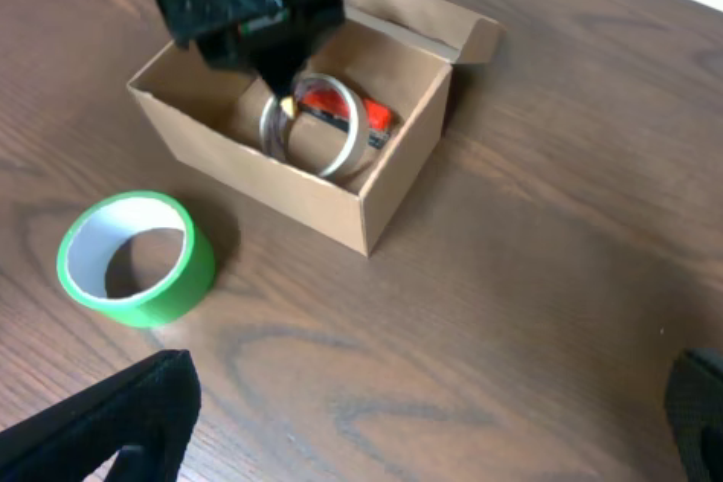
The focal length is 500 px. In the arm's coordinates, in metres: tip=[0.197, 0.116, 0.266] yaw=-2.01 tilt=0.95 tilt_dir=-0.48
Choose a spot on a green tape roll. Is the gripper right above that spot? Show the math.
Green tape roll: pixel (136, 212)
Going straight down, the gripper lands at: (404, 458)
Error right in the image: about -0.208 m
Error up in the image: about 0.160 m
Image right, in the arm's axes = (cos(yaw), sin(yaw)) = (cos(-2.01), sin(-2.01)) = (-0.425, -0.905)
Image up, in the arm's axes = (-sin(yaw), cos(yaw)) = (0.905, -0.425)
Move = error right * image right + error up * image up = -0.208 * (-0.425, -0.905) + 0.160 * (0.905, -0.425) = (0.233, 0.120) m
New position = tip + move = (0.197, 0.116) + (0.233, 0.120) = (0.430, 0.236) m
Distance to move = sqrt(0.233^2 + 0.120^2) = 0.262 m
Lined up (within 0.02 m)? 0.262 >= 0.02, so no
